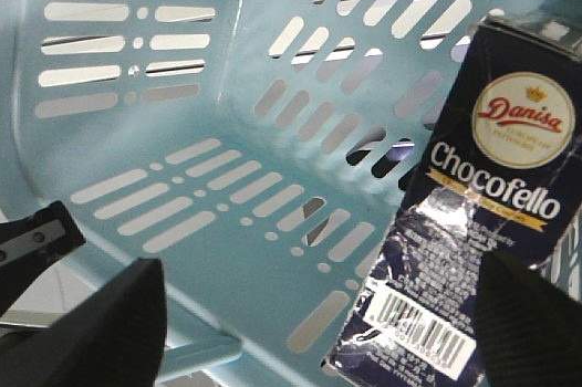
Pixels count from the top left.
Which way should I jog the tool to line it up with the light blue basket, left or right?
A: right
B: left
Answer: B
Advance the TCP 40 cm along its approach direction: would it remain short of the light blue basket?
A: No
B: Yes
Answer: A
